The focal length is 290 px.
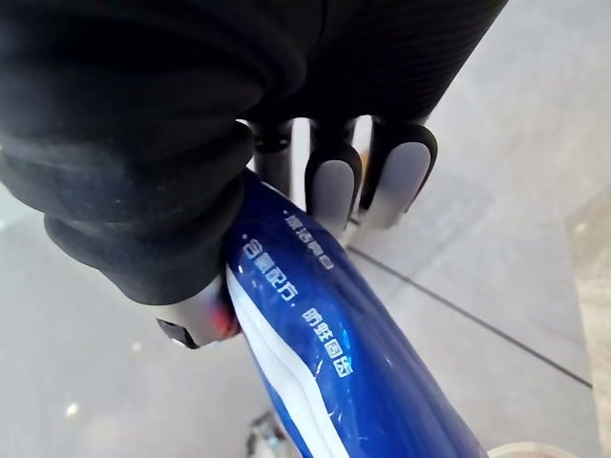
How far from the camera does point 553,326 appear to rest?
0.42m

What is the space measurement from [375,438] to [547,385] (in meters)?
0.59

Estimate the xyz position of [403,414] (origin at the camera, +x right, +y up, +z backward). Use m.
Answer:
(0.031, -0.051, -0.084)

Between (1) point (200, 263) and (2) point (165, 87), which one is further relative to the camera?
(1) point (200, 263)

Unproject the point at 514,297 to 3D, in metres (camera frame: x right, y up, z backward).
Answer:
(0.318, -0.082, -0.424)

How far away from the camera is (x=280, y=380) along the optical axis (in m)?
0.09

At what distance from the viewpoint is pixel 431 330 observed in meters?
0.54

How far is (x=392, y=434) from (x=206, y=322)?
0.209 ft

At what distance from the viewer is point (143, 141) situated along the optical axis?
0.150ft

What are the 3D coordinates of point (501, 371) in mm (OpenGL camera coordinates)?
(363, -232, -512)

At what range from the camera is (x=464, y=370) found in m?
0.56

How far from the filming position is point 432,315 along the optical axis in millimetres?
518

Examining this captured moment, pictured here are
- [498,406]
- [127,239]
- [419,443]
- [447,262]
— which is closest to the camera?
[127,239]

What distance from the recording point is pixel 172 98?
0.04 m

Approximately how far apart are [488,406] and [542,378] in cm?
15.4

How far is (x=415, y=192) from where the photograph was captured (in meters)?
0.11

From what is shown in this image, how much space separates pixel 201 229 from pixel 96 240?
2.3 centimetres

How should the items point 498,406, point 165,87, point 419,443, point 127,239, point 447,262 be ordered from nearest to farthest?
point 165,87, point 127,239, point 419,443, point 447,262, point 498,406

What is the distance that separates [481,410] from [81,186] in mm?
784

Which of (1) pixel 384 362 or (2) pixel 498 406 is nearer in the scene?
(1) pixel 384 362

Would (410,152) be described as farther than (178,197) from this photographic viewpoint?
Yes

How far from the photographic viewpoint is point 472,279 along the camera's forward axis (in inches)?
17.36

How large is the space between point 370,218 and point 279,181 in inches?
1.60
